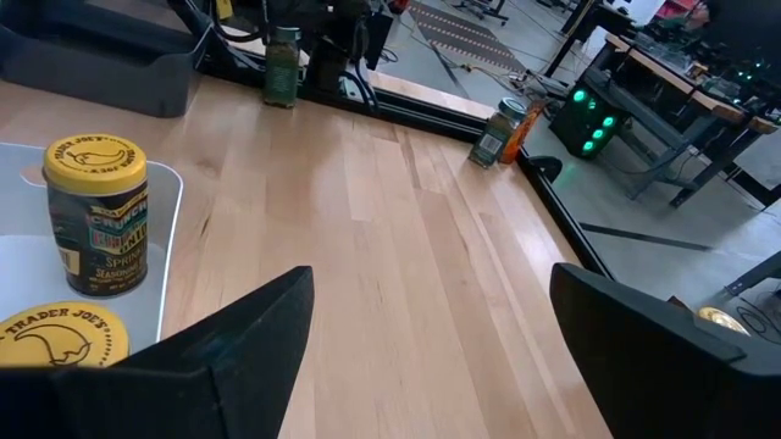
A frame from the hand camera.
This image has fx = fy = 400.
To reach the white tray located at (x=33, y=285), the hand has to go left.
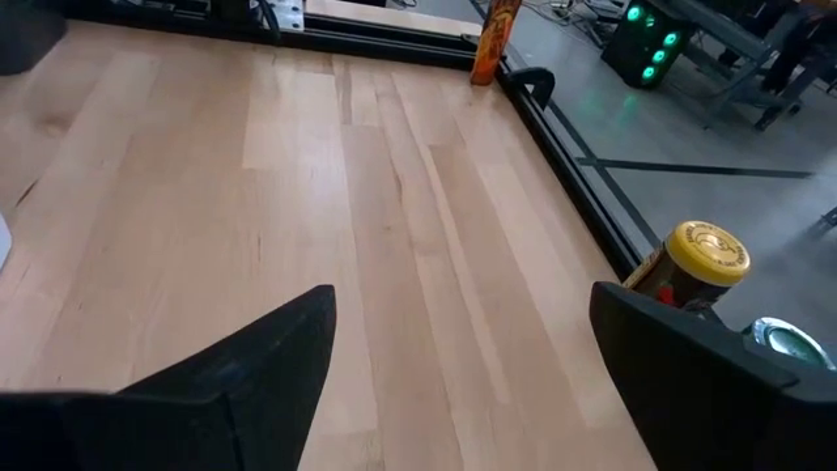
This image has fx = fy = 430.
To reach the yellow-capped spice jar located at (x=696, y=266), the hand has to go right.
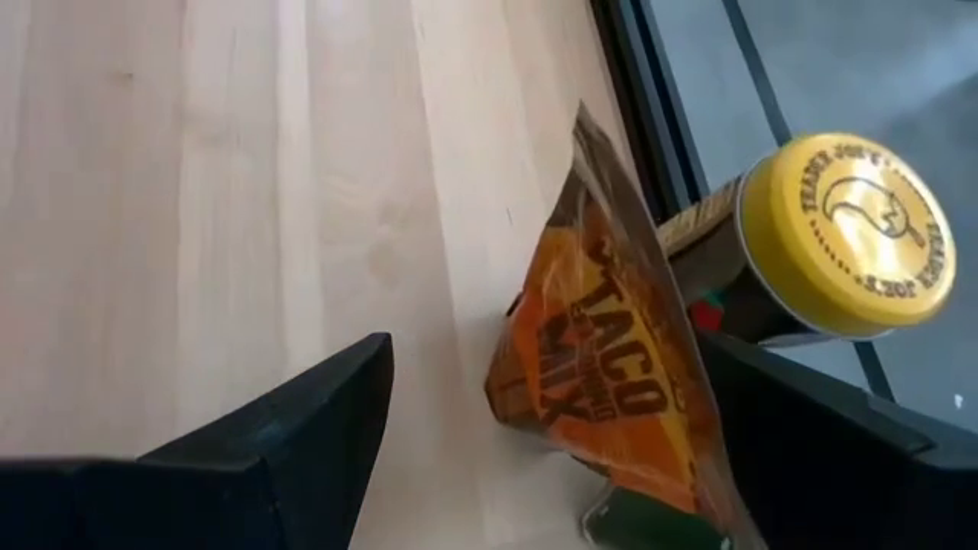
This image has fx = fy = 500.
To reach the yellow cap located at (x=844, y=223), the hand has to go right.
